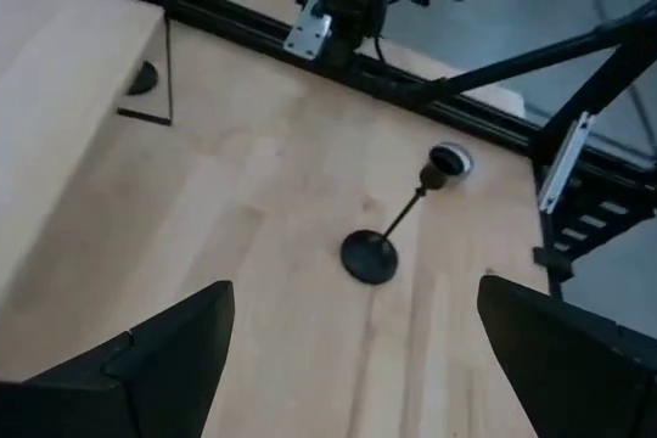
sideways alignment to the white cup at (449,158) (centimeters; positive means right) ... 9.8
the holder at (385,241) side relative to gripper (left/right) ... right
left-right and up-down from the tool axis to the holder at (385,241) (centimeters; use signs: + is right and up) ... (6.6, -11.9)
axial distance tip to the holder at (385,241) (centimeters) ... 32.2
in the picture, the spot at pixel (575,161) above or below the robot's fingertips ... above
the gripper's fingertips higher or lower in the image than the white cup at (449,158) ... lower
